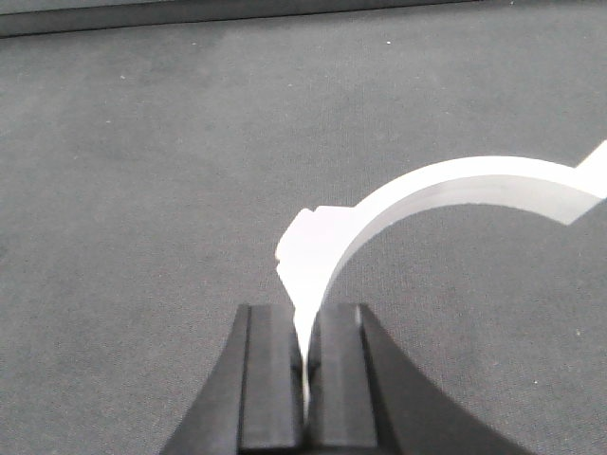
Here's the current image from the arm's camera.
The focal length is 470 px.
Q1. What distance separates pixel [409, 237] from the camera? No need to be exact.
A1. around 45 centimeters

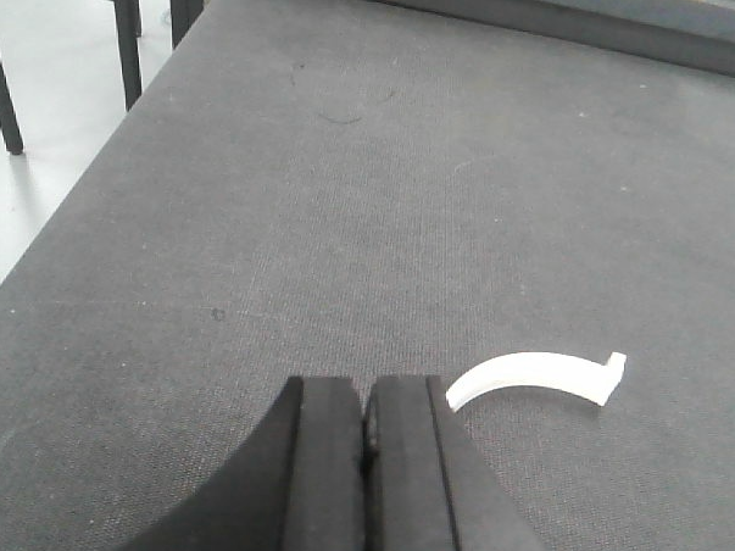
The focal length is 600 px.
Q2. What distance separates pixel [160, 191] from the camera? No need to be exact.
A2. around 45 centimeters

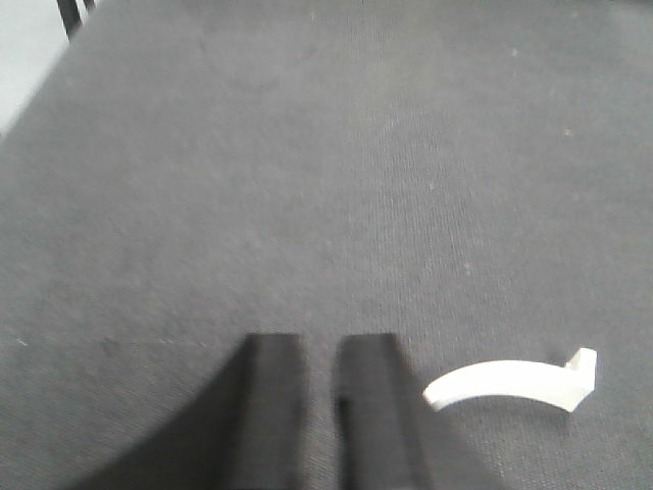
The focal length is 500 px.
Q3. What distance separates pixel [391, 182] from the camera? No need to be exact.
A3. around 37 centimeters

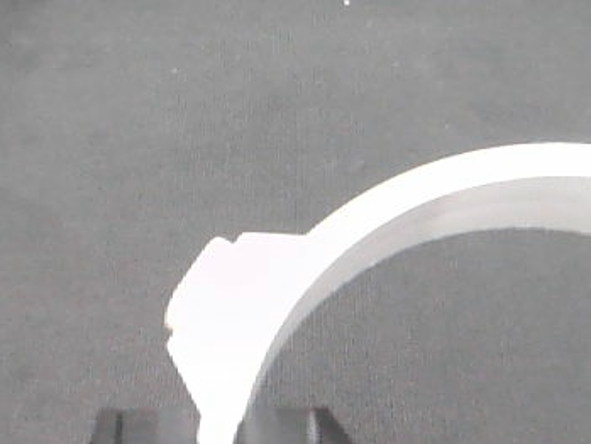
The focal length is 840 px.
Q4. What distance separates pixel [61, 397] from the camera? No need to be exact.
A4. around 44 centimeters

